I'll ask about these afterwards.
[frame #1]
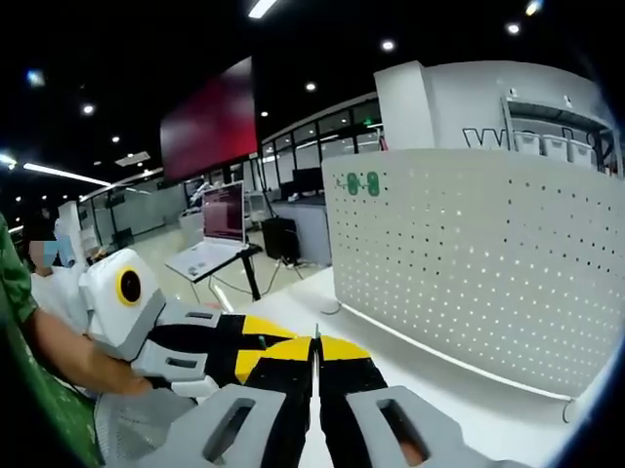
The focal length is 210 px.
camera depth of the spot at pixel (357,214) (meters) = 0.4
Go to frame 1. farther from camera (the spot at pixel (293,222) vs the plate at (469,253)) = spot at pixel (293,222)
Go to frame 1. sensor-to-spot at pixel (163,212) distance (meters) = 4.6
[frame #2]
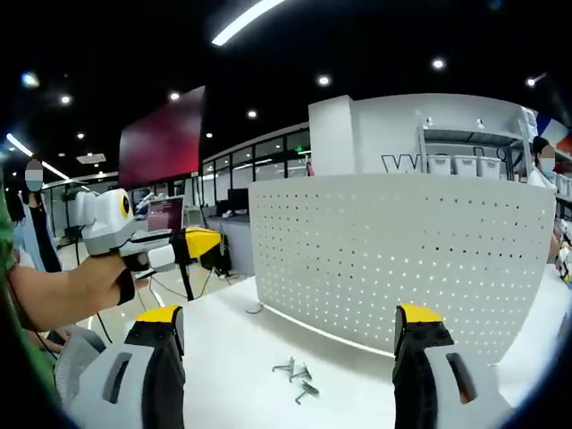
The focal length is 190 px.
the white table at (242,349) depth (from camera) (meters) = 0.4
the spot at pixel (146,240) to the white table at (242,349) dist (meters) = 0.3
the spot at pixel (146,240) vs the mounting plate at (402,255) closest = spot at pixel (146,240)
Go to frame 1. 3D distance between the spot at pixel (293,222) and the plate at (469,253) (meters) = 2.5
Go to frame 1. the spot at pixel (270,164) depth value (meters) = 5.5
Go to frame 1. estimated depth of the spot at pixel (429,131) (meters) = 1.9
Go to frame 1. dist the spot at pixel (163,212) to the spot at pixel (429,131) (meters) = 6.2
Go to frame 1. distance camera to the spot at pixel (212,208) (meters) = 0.8
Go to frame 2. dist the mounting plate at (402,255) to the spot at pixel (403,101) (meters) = 2.9
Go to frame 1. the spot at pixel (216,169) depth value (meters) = 0.6
